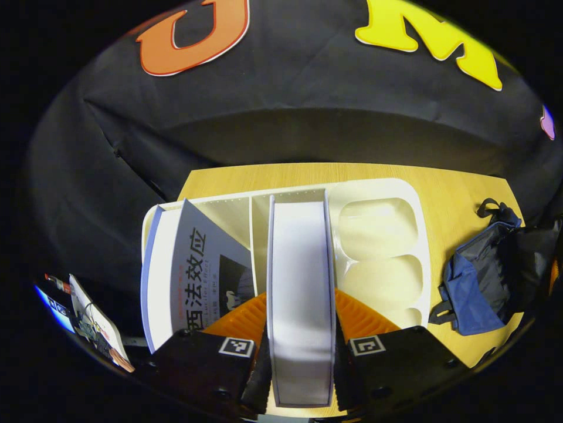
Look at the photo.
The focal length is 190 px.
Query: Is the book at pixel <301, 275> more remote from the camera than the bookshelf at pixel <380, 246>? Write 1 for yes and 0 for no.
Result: 0
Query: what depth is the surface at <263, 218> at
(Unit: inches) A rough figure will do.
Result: 9 inches
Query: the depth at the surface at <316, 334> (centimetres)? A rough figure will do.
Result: 9 centimetres
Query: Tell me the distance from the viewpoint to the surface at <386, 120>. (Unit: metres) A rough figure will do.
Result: 0.28 metres
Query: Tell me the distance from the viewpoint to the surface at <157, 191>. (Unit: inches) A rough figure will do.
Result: 24 inches
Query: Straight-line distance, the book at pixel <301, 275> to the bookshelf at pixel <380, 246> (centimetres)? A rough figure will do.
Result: 10 centimetres
